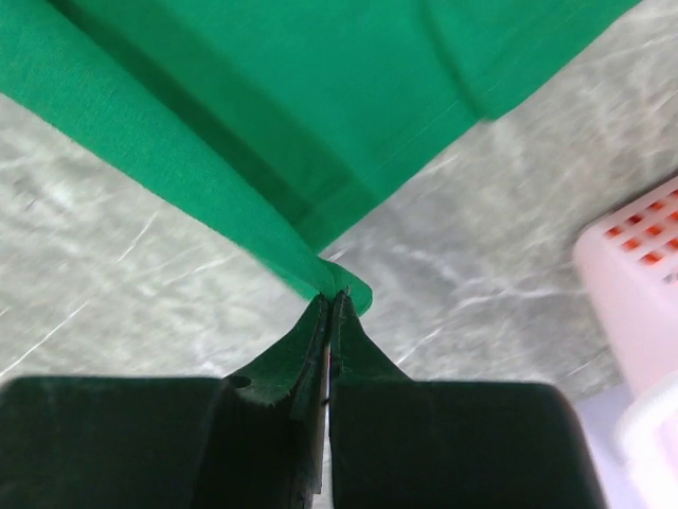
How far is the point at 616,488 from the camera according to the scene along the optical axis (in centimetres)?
32.7

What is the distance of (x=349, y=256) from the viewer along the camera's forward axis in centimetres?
21.0

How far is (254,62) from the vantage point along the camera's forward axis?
0.15 metres

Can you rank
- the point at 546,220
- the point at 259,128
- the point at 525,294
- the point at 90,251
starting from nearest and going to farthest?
the point at 259,128 → the point at 90,251 → the point at 546,220 → the point at 525,294

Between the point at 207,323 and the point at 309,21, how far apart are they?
15.7 cm

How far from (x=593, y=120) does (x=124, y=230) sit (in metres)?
0.21

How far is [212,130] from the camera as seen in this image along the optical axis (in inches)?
6.31

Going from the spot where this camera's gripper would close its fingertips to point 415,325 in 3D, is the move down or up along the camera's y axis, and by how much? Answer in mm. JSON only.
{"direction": "down", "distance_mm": 25}

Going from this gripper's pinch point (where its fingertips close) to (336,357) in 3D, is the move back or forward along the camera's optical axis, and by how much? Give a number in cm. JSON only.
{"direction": "back", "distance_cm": 6.0}

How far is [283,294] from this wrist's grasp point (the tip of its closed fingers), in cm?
7.6

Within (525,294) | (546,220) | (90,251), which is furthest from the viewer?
(525,294)

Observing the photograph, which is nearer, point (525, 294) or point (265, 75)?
point (265, 75)

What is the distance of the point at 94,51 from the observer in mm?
135

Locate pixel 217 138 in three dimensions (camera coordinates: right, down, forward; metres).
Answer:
(-0.051, -0.045, 0.162)

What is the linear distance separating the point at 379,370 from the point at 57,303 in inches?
7.49

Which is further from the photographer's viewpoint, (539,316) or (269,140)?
(539,316)

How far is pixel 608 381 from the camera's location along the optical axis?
1.085 ft

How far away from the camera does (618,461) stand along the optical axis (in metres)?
0.34

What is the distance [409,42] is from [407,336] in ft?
0.55

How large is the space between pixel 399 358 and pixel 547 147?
153mm

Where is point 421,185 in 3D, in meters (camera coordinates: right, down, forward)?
(0.034, -0.031, 0.191)

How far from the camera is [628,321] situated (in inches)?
7.00

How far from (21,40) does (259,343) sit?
0.559 feet

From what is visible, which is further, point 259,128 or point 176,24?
point 259,128

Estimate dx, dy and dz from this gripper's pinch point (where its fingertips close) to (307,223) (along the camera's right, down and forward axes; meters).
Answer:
(-0.013, -0.032, 0.042)

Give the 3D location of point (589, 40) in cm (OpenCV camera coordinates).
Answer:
(9.4, -8.2, 16.0)

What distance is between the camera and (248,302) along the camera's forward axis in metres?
0.22
